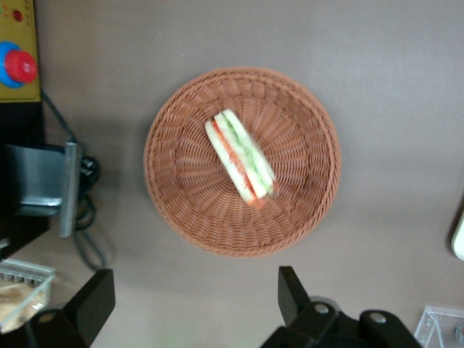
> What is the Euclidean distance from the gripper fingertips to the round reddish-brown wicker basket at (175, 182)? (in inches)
13
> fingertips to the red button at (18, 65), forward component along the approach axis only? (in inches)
10
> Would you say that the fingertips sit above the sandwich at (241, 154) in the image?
no
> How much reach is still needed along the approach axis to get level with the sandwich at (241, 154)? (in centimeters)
22
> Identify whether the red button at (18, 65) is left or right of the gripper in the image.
left
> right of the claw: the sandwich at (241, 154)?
yes
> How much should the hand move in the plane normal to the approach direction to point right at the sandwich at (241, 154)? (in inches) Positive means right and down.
1, -2
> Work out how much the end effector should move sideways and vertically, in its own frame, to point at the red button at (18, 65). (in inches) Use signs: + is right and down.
-11, -6
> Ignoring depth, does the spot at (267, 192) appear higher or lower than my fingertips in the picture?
higher
